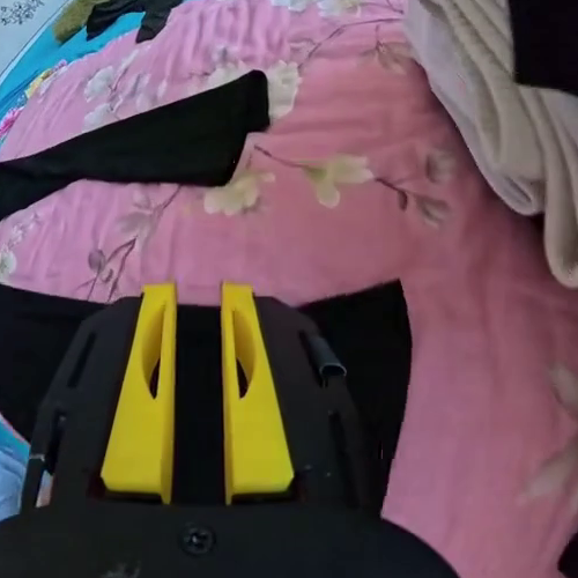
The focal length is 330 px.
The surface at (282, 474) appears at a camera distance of 6.2 cm.
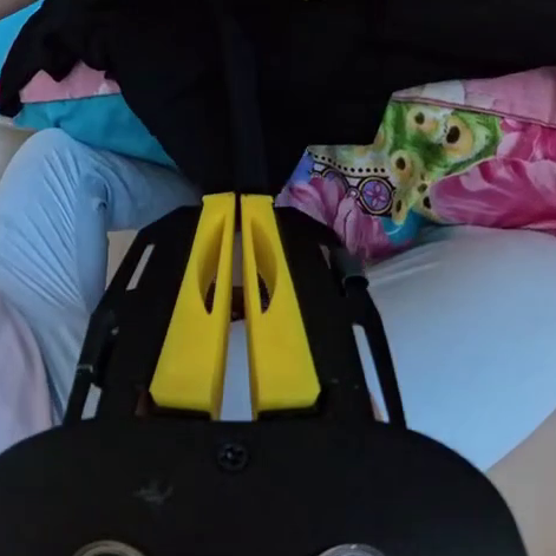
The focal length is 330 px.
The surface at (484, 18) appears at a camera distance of 16.6 cm.
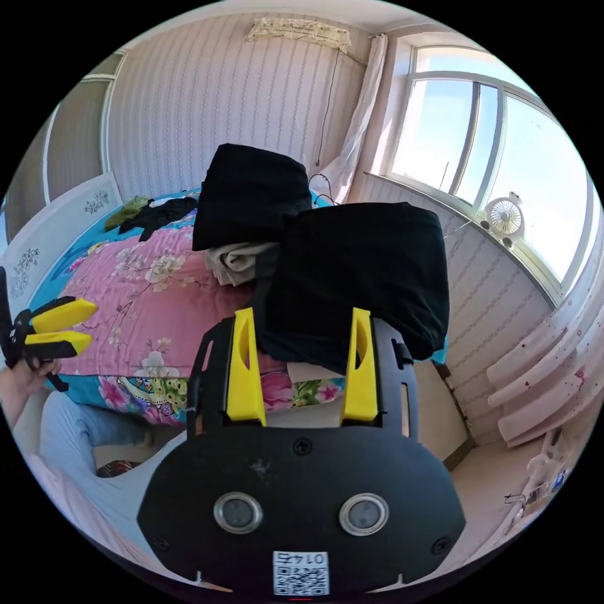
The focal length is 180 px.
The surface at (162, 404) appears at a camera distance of 36.4 cm.
